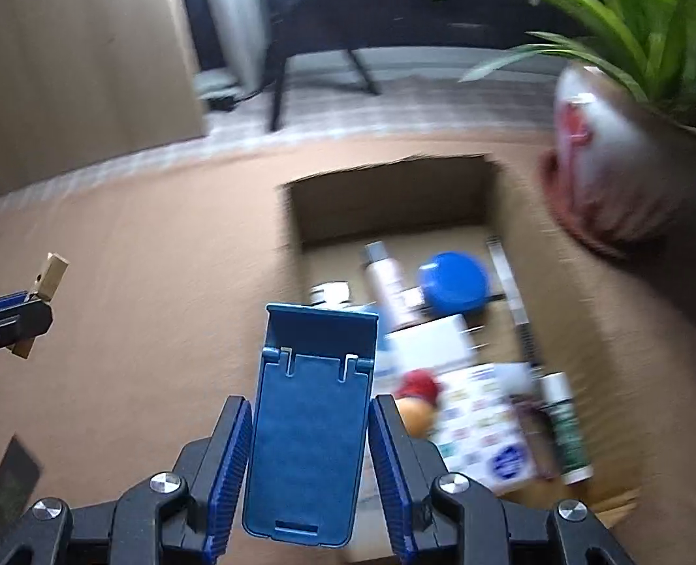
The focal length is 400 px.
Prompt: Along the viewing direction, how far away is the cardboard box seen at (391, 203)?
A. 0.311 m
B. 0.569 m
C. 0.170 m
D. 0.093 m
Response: A

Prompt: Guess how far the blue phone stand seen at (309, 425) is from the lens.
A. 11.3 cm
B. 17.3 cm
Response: A

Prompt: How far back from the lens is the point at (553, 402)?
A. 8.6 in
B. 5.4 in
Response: A

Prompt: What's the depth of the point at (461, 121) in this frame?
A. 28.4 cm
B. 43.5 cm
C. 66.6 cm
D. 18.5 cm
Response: B

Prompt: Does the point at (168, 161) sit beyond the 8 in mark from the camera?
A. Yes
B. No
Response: A

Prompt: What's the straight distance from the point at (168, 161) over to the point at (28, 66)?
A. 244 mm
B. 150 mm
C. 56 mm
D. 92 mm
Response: A

